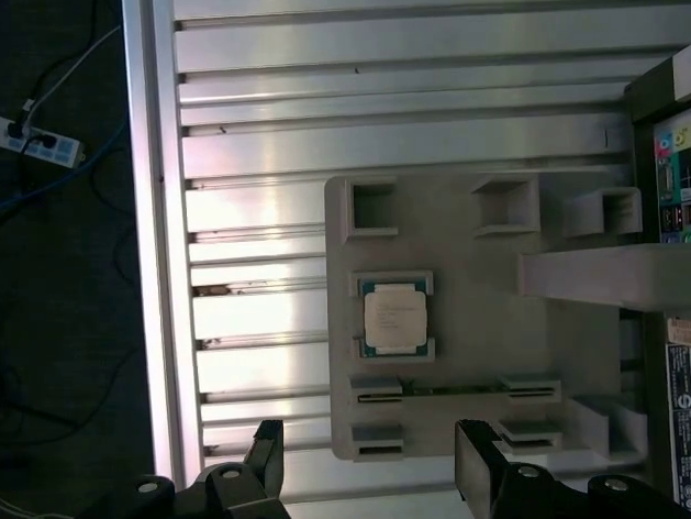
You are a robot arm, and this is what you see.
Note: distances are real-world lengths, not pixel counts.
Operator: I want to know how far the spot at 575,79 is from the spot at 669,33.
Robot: 0.080 m
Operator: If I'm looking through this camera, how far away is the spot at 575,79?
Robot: 0.330 m
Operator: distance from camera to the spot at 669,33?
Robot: 0.332 m
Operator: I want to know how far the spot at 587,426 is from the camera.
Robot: 0.297 m
